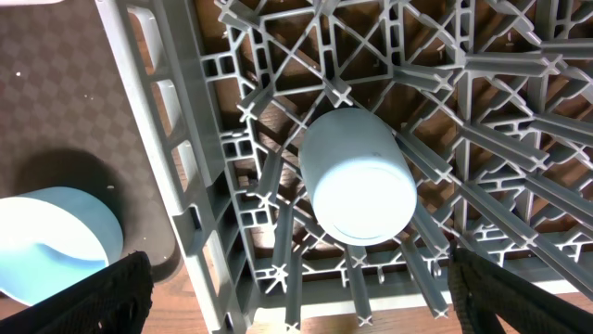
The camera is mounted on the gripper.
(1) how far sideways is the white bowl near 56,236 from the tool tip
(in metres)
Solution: 0.243 metres to the left
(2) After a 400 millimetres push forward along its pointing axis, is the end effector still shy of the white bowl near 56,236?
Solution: no
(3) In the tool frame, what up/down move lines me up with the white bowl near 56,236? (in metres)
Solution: 0.120 metres down
